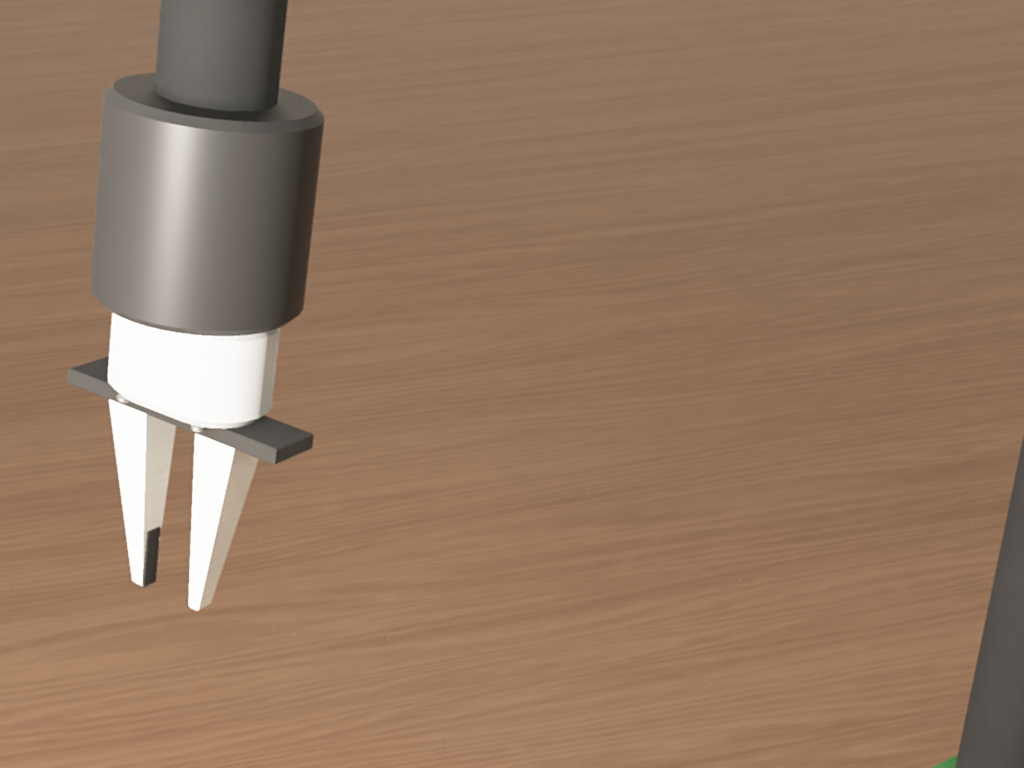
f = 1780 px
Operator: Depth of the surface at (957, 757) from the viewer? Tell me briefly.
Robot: Looks like 779 mm.
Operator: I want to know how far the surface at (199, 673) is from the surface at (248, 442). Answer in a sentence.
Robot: The distance is about 502 mm.
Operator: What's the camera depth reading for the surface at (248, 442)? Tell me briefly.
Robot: Roughly 615 mm from the viewpoint.
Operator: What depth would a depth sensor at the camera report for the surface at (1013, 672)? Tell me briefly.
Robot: Depth: 735 mm.
